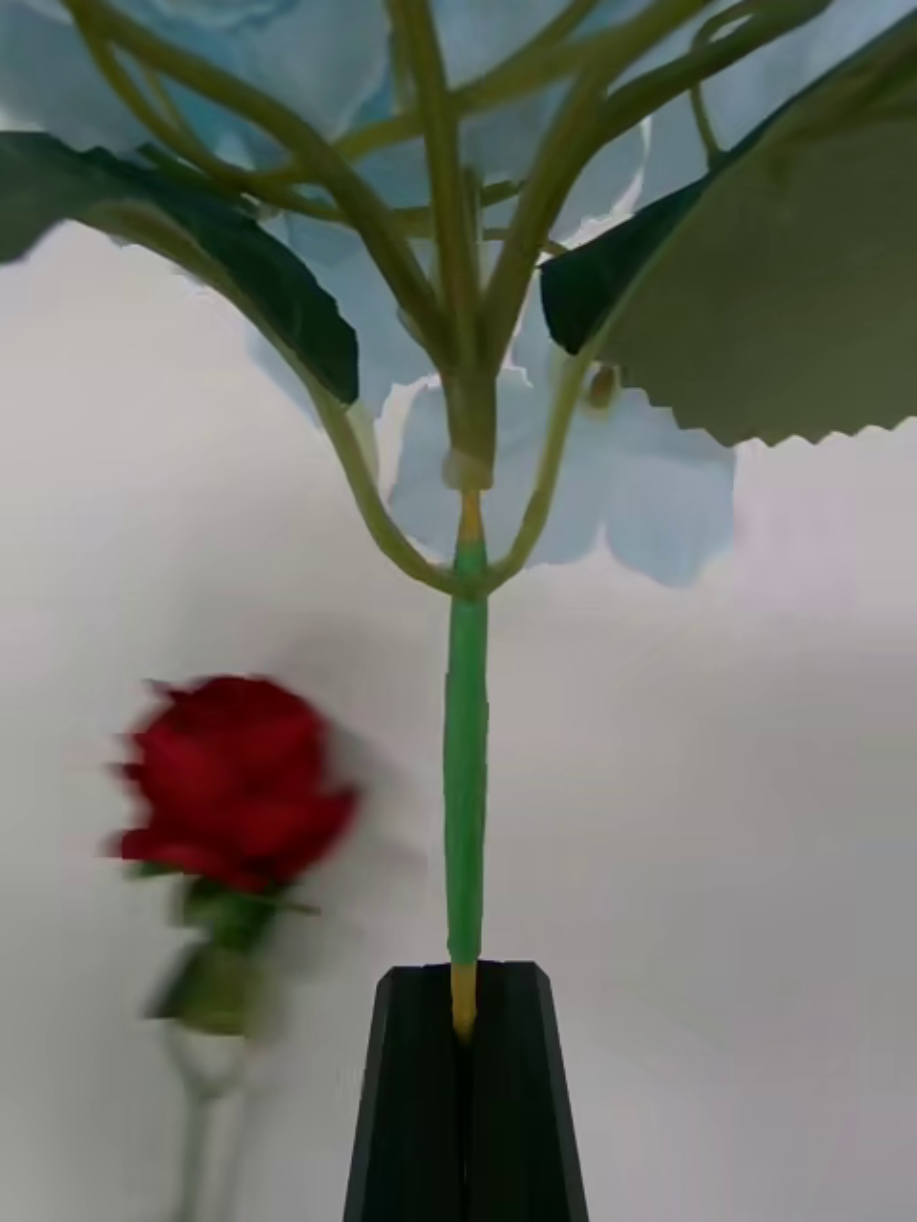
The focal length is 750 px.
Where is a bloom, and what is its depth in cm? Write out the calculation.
Position in the image: (237, 783)
Edge pixels: (133, 753), (353, 811)
Span in pixels = sqrt((353 - 133)^2 + (811 - 753)^2) = 228 px
Real span: about 7.7 cm
Depth = focal length * real span / span in pixels = 750 * 7.7 / 228 = 25.3 cm
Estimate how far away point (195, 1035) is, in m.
0.295
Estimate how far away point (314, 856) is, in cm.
24.9
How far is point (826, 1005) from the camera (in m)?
0.216
